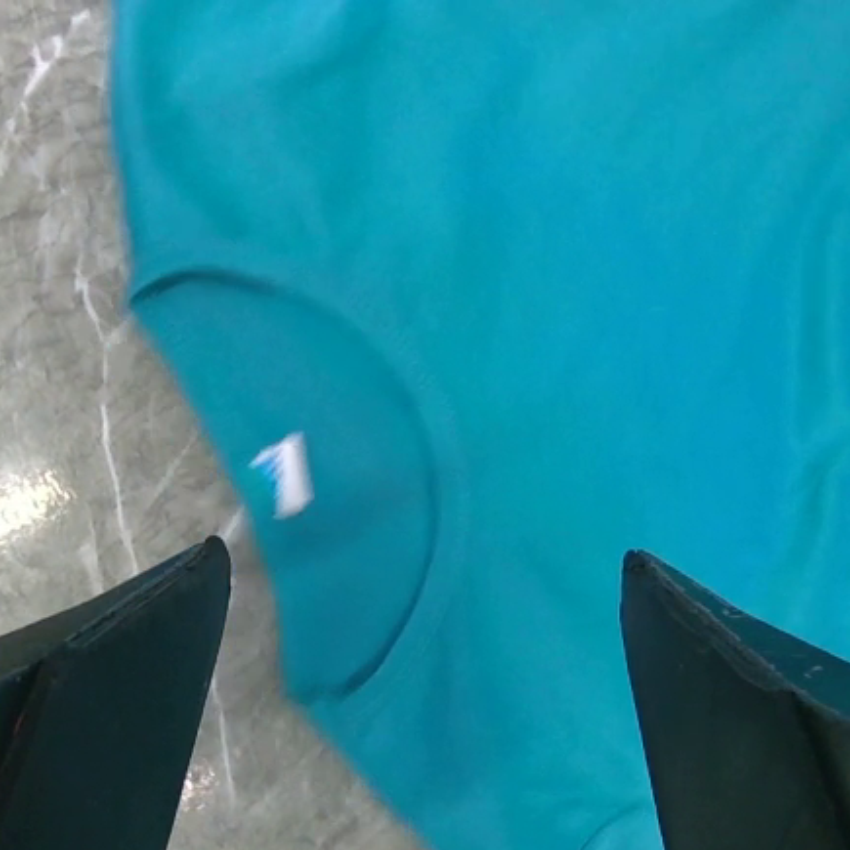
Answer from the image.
fingertips → the teal cloth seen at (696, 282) - 28 cm
L/R of the white tag w.r.t. gripper - Left
end effector approach distance the white tag - 11 cm
